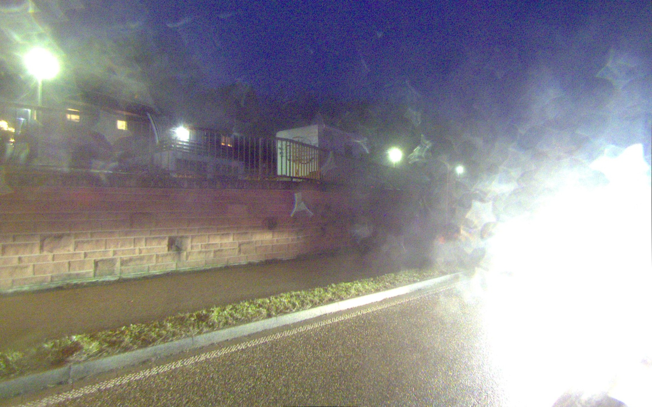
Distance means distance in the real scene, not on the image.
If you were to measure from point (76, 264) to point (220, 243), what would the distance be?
2380 millimetres

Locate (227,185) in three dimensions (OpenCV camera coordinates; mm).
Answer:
(-1942, -281, 6969)

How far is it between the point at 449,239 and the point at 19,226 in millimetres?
12051

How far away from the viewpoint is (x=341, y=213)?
397 inches

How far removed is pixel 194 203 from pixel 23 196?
2.50 m

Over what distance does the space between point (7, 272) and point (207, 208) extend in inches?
120

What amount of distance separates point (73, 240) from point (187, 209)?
184 cm

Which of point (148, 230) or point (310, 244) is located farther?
point (310, 244)

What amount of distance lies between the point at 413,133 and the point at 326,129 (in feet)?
182

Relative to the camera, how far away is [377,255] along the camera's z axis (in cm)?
856

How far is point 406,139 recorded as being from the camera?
67632 mm

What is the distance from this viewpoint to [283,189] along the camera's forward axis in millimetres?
7857

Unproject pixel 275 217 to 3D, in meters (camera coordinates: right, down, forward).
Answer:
(-1.05, 0.39, 7.65)

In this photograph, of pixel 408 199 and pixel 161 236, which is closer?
pixel 161 236

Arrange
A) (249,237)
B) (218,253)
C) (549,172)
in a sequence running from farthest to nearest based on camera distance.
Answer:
(549,172)
(249,237)
(218,253)

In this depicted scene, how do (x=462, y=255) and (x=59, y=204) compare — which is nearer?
(x=59, y=204)

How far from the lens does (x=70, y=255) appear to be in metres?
5.31

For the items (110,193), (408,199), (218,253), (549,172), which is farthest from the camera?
(549,172)

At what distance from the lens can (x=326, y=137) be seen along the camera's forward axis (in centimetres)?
1410

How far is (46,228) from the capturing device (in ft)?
16.8

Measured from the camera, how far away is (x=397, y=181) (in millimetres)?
15707

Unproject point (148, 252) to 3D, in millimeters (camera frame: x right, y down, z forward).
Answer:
(-3094, 906, 6025)

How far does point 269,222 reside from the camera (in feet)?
24.8
